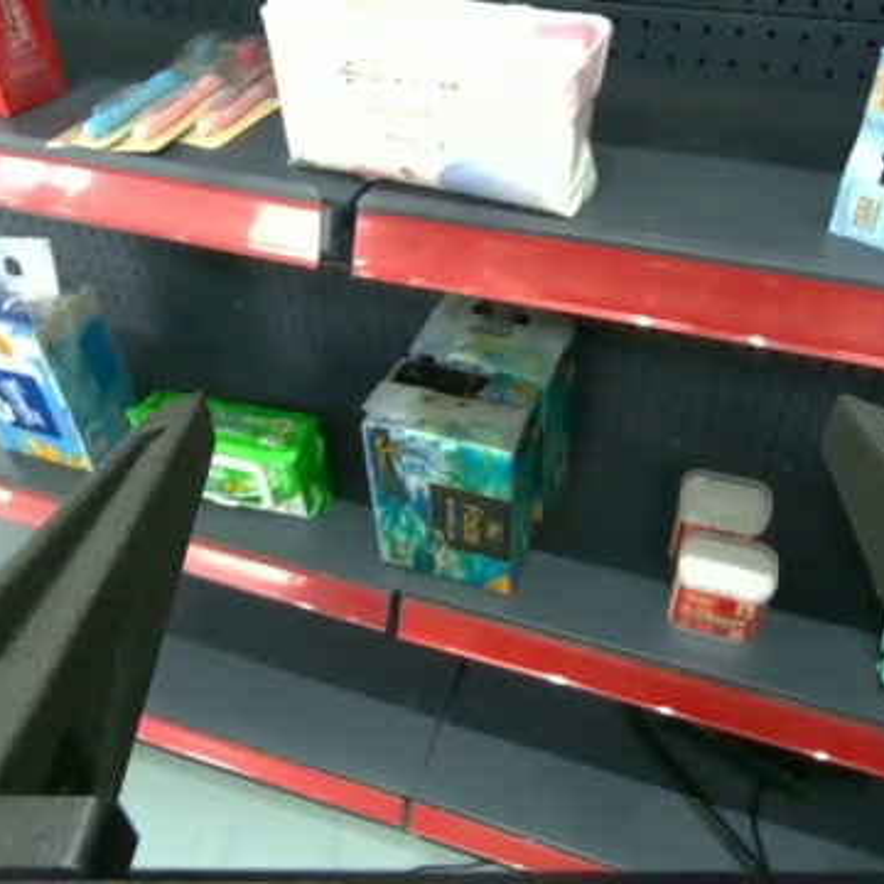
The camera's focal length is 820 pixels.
(1) If air were blown at the green wipes pack from the photo's middle outward, which way would the green wipes pack be pushed, left or right?
Solution: left
(2) Should a centred tool travel away from or towards the right side of the frame to grab the green wipes pack?
Solution: away from
(3) Starting at the middle of the photo, does the path to the teal carton located at 25,332 head away from or towards the left border?
Solution: towards
